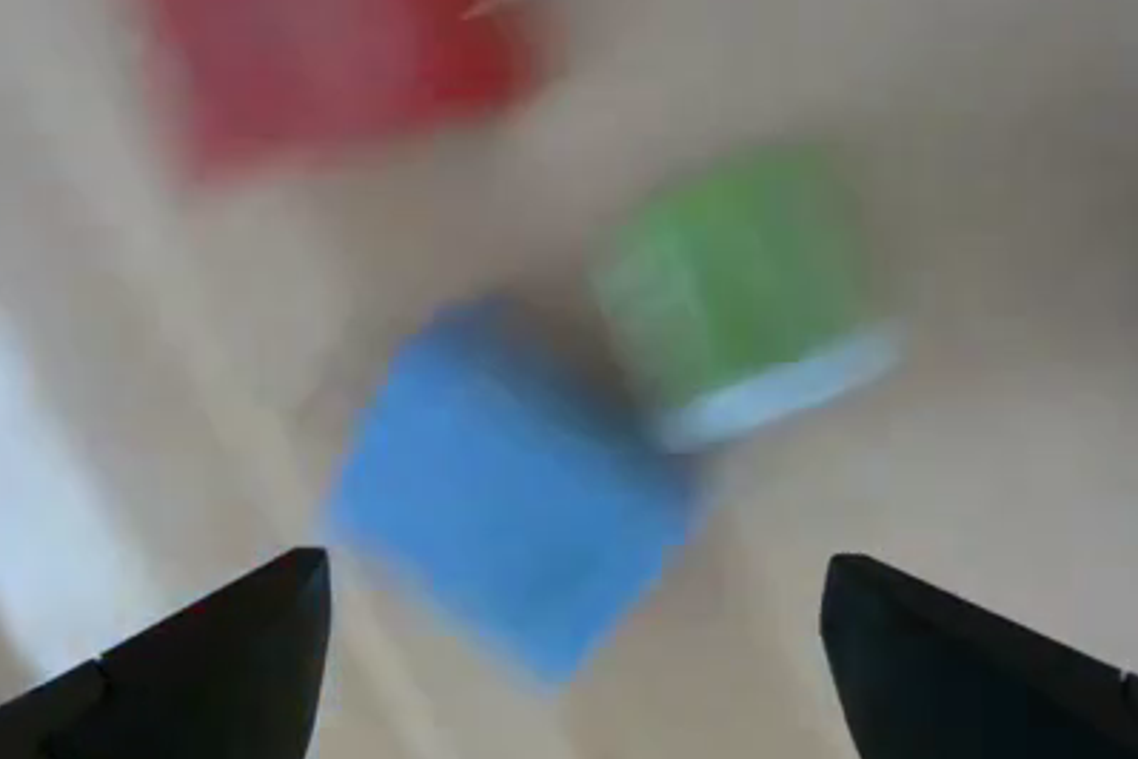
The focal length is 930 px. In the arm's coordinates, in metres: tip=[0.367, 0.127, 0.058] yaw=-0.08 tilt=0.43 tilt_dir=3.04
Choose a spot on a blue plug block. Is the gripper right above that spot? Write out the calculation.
Blue plug block: pixel (509, 492)
Going straight down, the gripper lands at: (698, 423)
Gap right in the picture: about -0.025 m
Gap up in the picture: about -0.007 m
Picture right, in the arm's axes = (cos(yaw), sin(yaw)) = (cos(-0.08), sin(-0.08)) = (0.997, -0.080)
Picture up, in the arm's axes = (-sin(yaw), cos(yaw)) = (0.080, 0.997)
Move = gap right * picture right + gap up * picture up = -0.025 * (0.997, -0.080) + (-0.007) * (0.080, 0.997) = (-0.025, -0.005) m
New position = tip + move = (0.367, 0.127) + (-0.025, -0.005) = (0.342, 0.122) m
Distance to move = sqrt((-0.025)^2 + (-0.005)^2) = 0.025 m
Lined up (within 0.02 m)? 0.025 >= 0.02, so no
